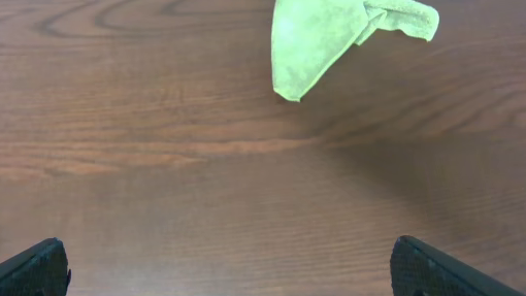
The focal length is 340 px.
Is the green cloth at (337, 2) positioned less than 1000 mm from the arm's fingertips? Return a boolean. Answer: True
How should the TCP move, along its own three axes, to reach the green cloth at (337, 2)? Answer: Right: 143 mm / up: 55 mm / forward: 391 mm
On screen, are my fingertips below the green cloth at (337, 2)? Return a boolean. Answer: True
